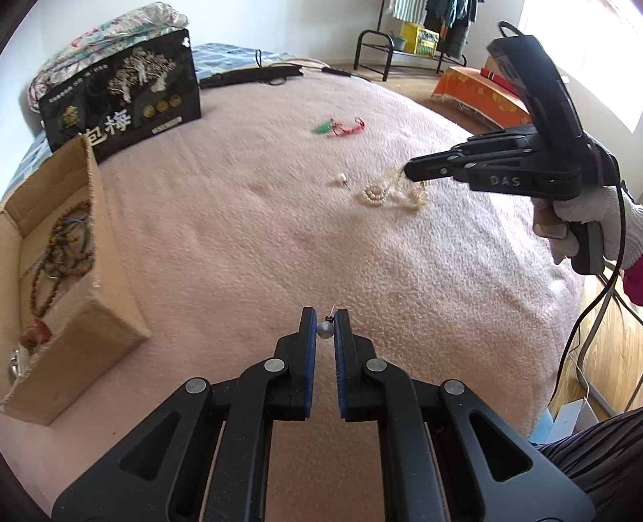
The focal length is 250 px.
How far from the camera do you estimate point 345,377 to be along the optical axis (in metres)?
0.079

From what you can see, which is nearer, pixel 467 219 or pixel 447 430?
pixel 447 430

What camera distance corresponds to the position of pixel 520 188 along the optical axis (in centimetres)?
11.6

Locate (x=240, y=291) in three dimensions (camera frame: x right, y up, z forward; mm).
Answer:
(-53, -20, 159)

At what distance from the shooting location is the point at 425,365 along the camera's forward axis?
142mm

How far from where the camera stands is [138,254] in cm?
16.4

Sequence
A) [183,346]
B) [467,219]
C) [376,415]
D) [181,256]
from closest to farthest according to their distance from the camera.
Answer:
[376,415] → [183,346] → [181,256] → [467,219]

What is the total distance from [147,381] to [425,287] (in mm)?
200

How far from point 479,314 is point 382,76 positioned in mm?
2037

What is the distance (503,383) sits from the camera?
134 mm

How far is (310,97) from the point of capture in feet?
1.158

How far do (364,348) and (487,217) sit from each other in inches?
8.77

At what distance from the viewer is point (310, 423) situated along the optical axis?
0.391ft

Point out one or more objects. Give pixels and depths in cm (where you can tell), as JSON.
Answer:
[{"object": "pearl necklace", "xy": [387, 194]}, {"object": "pink blanket", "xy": [239, 222], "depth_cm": 19.1}, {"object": "small grey pearl earring", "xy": [324, 329]}]

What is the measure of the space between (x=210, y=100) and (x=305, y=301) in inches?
15.51

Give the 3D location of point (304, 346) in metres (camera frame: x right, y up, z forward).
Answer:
(-0.006, -0.032, 0.092)

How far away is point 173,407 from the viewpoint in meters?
0.056

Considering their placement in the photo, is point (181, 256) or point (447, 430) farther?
point (181, 256)
